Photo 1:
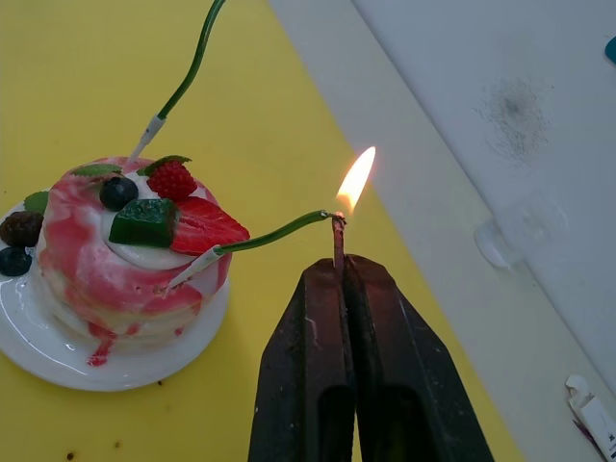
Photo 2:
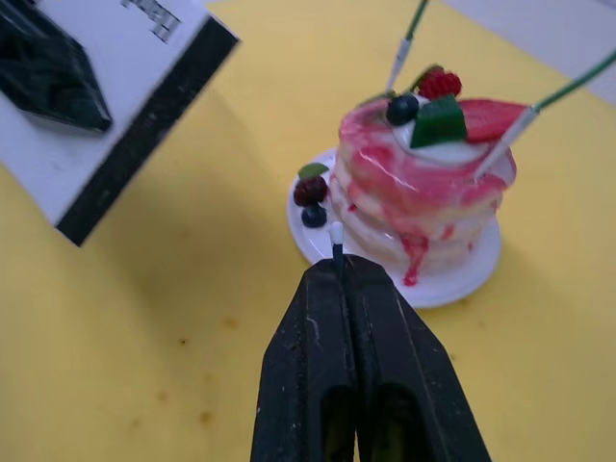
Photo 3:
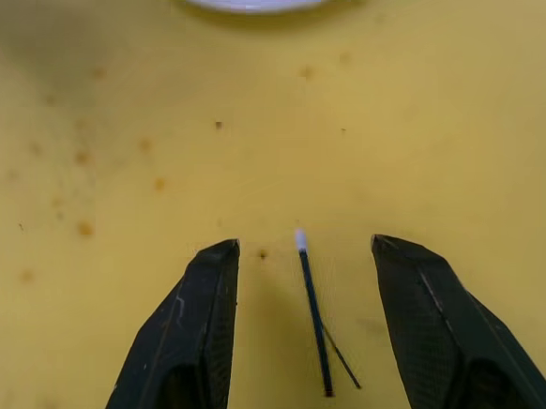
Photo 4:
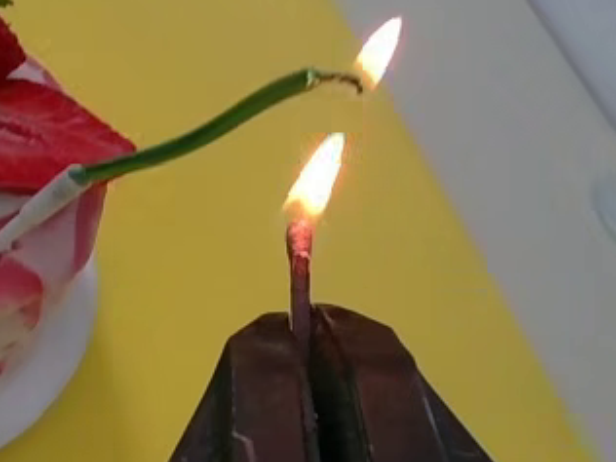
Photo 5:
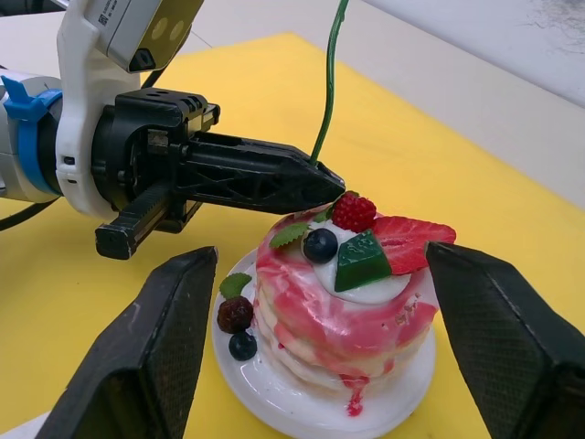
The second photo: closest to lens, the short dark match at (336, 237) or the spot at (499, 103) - the short dark match at (336, 237)
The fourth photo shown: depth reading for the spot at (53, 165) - 0.148 m
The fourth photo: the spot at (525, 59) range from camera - 0.542 m
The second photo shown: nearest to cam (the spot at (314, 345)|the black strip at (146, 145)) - the spot at (314, 345)
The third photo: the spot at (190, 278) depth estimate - 0.075 m
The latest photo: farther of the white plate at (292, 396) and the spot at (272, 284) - the white plate at (292, 396)
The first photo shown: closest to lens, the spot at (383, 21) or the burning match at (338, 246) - the burning match at (338, 246)
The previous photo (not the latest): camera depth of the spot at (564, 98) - 0.547 m
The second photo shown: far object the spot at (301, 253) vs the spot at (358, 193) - the spot at (301, 253)
